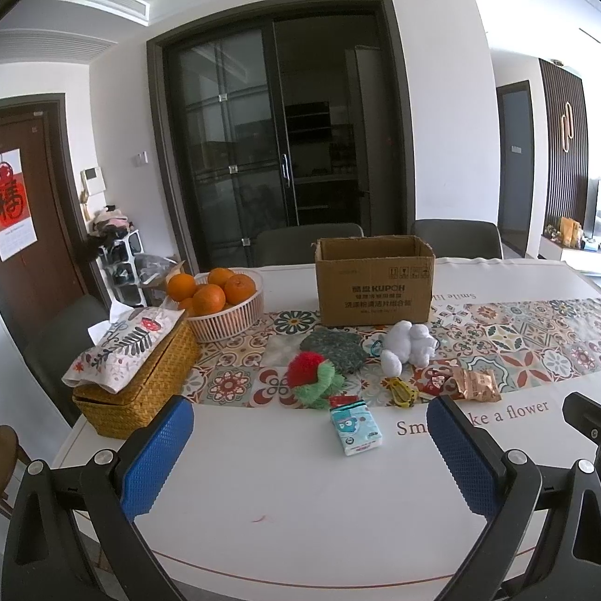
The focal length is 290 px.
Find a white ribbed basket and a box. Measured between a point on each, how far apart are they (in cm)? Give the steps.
White ribbed basket: pixel (226, 324), depth ~ 59.1 cm
Box: pixel (371, 280), depth ~ 53.8 cm
Gap in the image plane ~ 30.8 cm
Depth gap = 59.1 - 53.8 = 5.3 cm
Distance = sqrt(gap in the image plane**2 + depth gap**2) = sqrt(30.8**2 + 5.3**2) = 31.3 cm
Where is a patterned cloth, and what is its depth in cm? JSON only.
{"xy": [531, 345], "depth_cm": 46.9}
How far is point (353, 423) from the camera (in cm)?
36.6
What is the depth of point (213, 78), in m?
1.268
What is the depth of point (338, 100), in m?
1.499
